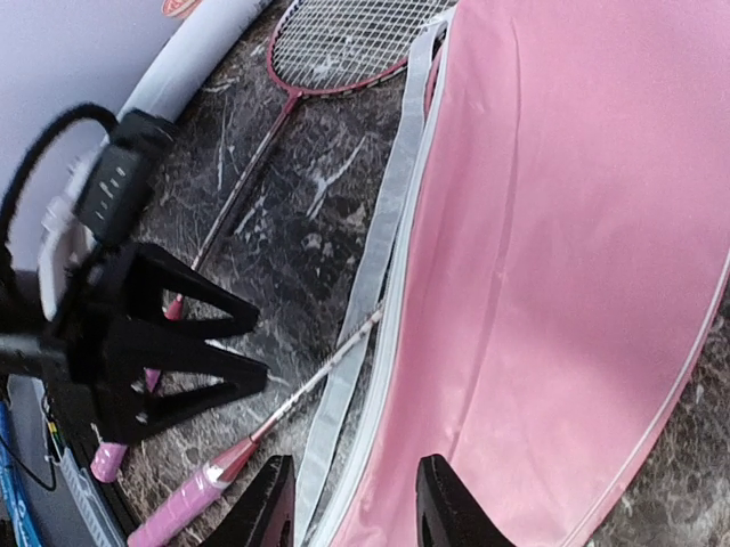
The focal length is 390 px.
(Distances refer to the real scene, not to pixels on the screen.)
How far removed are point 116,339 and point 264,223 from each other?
0.564 feet

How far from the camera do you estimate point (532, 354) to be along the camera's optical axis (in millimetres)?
179

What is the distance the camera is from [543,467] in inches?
6.47

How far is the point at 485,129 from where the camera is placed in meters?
0.214

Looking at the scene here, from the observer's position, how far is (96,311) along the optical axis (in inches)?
5.62

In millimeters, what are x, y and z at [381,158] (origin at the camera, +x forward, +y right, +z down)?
(257, 18, -78)

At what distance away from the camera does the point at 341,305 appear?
24.6 centimetres

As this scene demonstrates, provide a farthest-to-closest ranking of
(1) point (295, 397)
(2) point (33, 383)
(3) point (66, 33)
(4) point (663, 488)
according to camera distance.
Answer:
(2) point (33, 383)
(3) point (66, 33)
(1) point (295, 397)
(4) point (663, 488)

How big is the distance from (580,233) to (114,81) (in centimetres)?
67.9

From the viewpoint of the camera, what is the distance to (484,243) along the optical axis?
0.633 ft

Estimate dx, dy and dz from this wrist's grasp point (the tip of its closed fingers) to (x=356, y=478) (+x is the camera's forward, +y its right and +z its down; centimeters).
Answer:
(11.0, 0.1, 6.5)

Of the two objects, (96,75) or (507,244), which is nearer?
(507,244)

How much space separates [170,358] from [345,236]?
14.1 centimetres

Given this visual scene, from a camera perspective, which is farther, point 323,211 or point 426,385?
point 323,211

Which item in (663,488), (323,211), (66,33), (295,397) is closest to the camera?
(663,488)

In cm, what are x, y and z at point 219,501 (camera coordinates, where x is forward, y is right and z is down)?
(25.7, -10.5, 17.7)

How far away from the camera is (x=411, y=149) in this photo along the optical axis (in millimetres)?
247

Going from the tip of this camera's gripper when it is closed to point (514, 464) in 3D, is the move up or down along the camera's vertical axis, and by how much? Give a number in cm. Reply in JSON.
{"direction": "down", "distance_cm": 4.5}

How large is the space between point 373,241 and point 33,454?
0.667 metres

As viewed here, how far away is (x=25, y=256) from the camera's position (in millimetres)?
540

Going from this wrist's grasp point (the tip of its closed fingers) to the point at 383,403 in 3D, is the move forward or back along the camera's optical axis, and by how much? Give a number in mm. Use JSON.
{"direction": "forward", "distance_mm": 109}

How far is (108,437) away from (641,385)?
25.7 cm

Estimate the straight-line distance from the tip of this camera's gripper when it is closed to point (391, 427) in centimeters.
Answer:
11.4

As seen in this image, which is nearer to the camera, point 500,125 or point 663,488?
point 663,488

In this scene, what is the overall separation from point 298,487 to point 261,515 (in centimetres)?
18.8

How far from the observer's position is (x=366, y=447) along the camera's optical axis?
0.670 feet

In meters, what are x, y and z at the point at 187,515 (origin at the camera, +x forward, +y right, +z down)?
(0.249, -0.132, 0.191)
